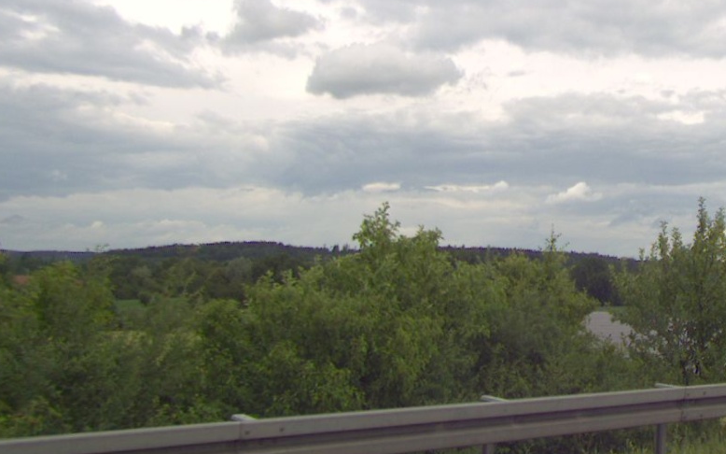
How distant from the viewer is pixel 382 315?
10.1m

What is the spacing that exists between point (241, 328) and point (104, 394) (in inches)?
114

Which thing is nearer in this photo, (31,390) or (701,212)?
(31,390)

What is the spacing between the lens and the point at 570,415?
273 inches

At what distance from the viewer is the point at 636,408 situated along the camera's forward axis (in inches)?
287

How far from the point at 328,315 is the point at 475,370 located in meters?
3.30

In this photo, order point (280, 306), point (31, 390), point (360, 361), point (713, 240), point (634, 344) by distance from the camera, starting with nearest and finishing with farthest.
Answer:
point (31, 390) < point (360, 361) < point (280, 306) < point (713, 240) < point (634, 344)

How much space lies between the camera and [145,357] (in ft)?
29.0

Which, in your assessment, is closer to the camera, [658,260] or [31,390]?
[31,390]

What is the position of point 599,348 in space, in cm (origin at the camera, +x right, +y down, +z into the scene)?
(330, 163, 1259)

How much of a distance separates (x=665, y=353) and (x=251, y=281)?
24.0 ft

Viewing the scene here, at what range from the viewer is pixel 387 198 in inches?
442

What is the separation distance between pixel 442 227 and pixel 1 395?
5.44 meters

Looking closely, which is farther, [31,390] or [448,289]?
[448,289]

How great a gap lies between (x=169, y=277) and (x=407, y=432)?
476 centimetres

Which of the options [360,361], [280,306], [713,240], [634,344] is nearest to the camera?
[360,361]

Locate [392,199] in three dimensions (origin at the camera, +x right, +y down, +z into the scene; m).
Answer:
(0.38, -0.32, 11.29)

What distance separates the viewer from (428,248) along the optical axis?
11132 millimetres

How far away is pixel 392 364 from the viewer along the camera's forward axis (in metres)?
9.08

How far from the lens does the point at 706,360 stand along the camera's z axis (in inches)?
500

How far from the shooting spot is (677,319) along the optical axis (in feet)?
48.0

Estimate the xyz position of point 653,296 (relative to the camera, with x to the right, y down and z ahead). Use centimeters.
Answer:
(455, 102, 1399)

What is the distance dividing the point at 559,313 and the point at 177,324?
195 inches
